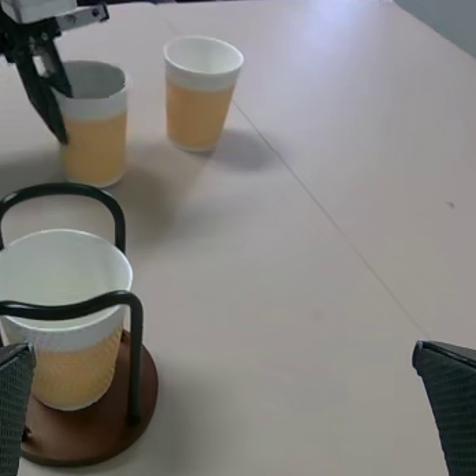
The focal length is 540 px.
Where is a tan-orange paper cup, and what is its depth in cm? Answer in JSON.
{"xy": [204, 64], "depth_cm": 49.4}
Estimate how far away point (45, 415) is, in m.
0.309
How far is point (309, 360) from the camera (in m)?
0.358
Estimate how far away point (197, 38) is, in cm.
48.7
